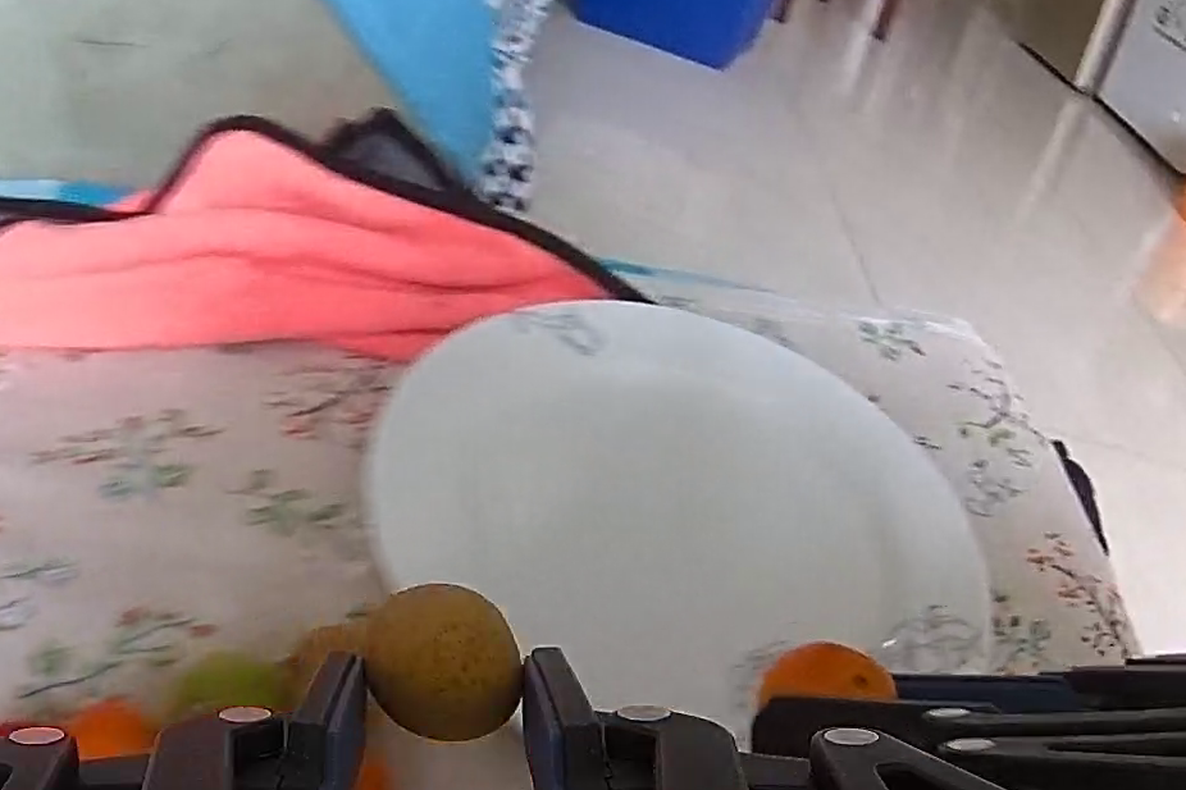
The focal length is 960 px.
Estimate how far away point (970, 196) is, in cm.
145.8
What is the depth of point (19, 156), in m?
0.42
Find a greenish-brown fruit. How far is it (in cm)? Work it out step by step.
Pixel: (443, 661)
Opposite edges: (421, 586), (466, 742)
Size in the image = √((466 − 421)² + (742 − 586)²) = 162 px
Actual size ≈ 2.6 cm
Depth = focal length × actual size ÷ size in the image = 960 × 2.6 ÷ 162 = 15.4 cm
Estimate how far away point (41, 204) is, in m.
0.35
